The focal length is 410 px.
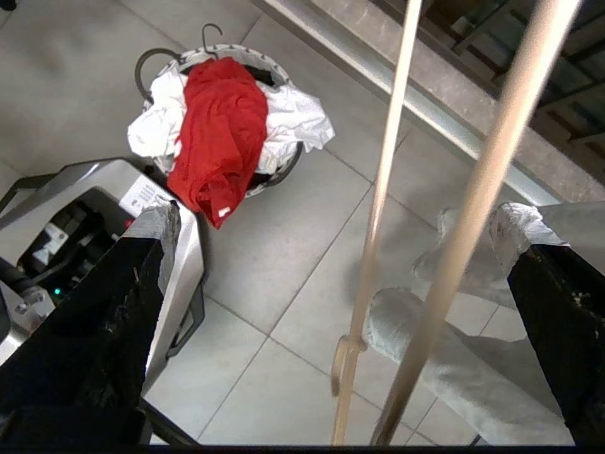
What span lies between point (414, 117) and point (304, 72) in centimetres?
39.3

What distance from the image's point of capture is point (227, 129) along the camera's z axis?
96.2 centimetres

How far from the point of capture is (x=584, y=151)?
110.8 centimetres

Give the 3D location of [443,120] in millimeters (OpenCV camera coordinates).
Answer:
(443, -333, 1280)

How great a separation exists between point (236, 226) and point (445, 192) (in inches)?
28.88

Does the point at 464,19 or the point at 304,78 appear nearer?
the point at 464,19

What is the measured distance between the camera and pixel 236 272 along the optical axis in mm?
1397

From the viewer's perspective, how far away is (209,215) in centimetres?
107.3

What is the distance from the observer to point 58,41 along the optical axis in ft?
4.26

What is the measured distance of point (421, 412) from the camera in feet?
4.78

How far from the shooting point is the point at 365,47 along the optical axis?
111.8cm

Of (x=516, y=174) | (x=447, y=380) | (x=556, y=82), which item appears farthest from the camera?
(x=516, y=174)

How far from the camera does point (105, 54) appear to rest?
1.31m

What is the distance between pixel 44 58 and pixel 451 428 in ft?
6.08

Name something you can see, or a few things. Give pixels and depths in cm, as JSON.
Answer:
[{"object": "garment", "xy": [220, 132], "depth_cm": 96.1}, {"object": "white shirt", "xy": [296, 120], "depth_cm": 100.1}]

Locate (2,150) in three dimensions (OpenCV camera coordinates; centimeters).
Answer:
(-95.7, -24.4, 131.3)

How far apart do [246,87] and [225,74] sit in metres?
0.06

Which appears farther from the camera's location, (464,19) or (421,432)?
(421,432)
